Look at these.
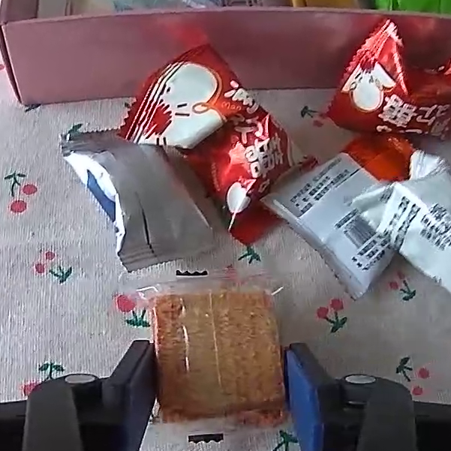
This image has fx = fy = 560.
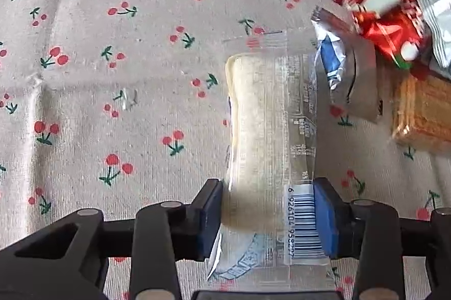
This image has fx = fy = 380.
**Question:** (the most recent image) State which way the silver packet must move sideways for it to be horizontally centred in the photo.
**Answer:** left

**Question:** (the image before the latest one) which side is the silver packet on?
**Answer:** left

